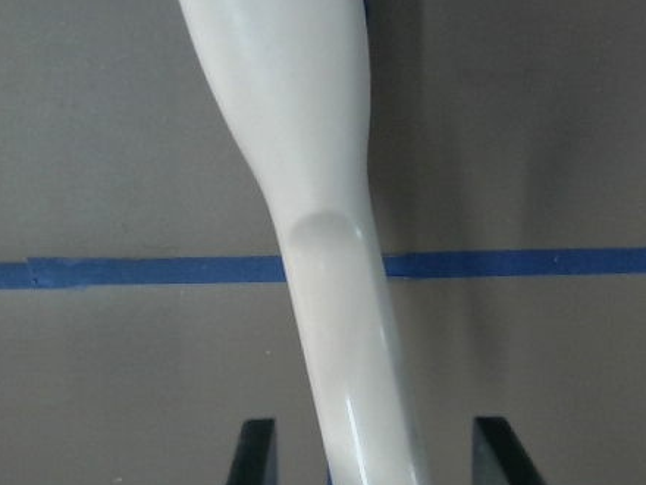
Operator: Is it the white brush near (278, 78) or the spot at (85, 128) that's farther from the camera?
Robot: the spot at (85, 128)
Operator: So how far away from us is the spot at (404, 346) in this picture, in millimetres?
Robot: 241 mm
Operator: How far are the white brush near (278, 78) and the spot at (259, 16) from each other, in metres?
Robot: 0.013 m
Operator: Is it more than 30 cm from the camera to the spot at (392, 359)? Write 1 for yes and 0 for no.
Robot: 0
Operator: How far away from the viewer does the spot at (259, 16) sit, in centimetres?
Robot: 13.2 cm
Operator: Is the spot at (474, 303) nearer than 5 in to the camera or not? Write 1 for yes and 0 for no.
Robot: 0
